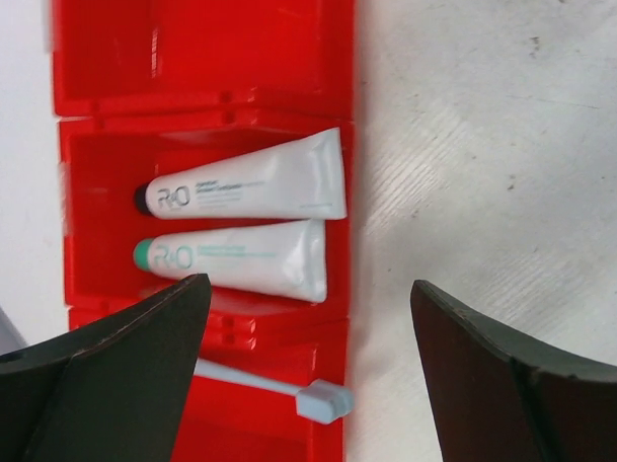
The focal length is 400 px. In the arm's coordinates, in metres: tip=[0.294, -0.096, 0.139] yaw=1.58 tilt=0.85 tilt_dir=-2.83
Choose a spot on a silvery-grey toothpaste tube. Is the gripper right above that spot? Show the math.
Silvery-grey toothpaste tube: at (294, 179)
Where the gripper would land: (377, 251)
Error right in the picture ≈ -0.038 m
Error up in the picture ≈ 0.044 m
Picture right, in the arm's axes = (cos(yaw), sin(yaw)) = (cos(1.58), sin(1.58)) = (-0.009, 1.000)
Picture up, in the arm's axes = (-sin(yaw), cos(yaw)) = (-1.000, -0.009)
Move = error right × picture right + error up × picture up = -0.038 × (-0.009, 1.000) + 0.044 × (-1.000, -0.009) = (-0.044, -0.038) m
Target = tip + move = (0.294, -0.096) + (-0.044, -0.038) = (0.250, -0.134) m
Distance to move = √((-0.044)² + (-0.038)²) = 0.058 m
Lined up (within 0.02 m)? 0.058 ≥ 0.02, so no
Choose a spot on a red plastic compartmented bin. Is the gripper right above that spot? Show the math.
Red plastic compartmented bin: at (189, 79)
Where the gripper would land: (377, 251)
Error right in the picture ≈ -0.142 m
Error up in the picture ≈ 0.124 m
Picture right, in the arm's axes = (cos(yaw), sin(yaw)) = (cos(1.58), sin(1.58)) = (-0.009, 1.000)
Picture up, in the arm's axes = (-sin(yaw), cos(yaw)) = (-1.000, -0.009)
Move = error right × picture right + error up × picture up = -0.142 × (-0.009, 1.000) + 0.124 × (-1.000, -0.009) = (-0.123, -0.143) m
Target = tip + move = (0.294, -0.096) + (-0.123, -0.143) = (0.171, -0.239) m
Distance to move = √((-0.123)² + (-0.143)²) = 0.189 m
Lined up (within 0.02 m)? 0.189 ≥ 0.02, so no
